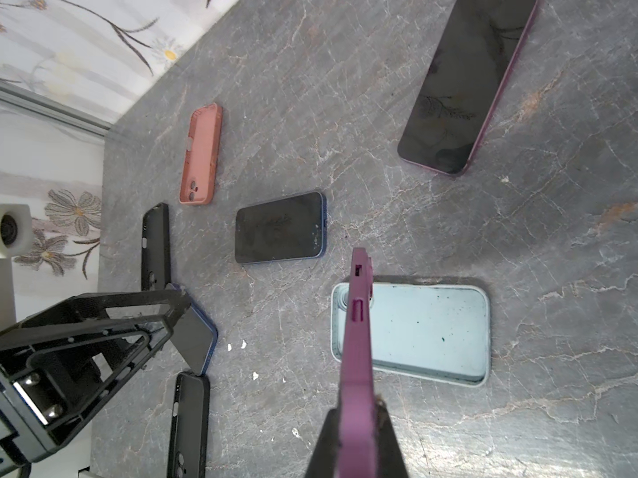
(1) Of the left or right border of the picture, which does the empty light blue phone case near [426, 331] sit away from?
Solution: left
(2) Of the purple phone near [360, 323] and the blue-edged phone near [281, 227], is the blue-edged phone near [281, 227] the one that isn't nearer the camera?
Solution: yes
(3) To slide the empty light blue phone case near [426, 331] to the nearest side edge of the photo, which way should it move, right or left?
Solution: right
